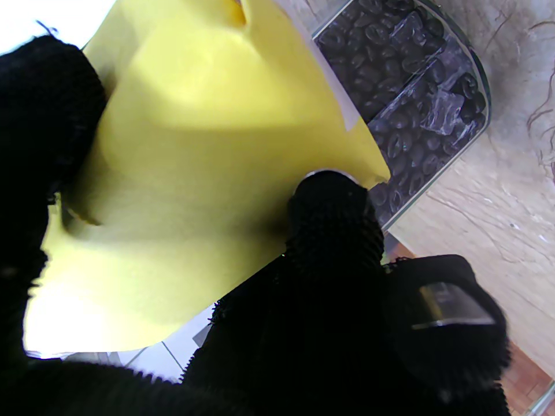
Are the camera and the spot at pixel (370, 54) separated by more than 300 mm? Return a boolean.

False

Give me the range from the camera to the spot at pixel (548, 121). [millimetres]

Depth: 136 mm.

Estimate depth: the spot at pixel (549, 369). [millimetres]

It's about 374 mm away.

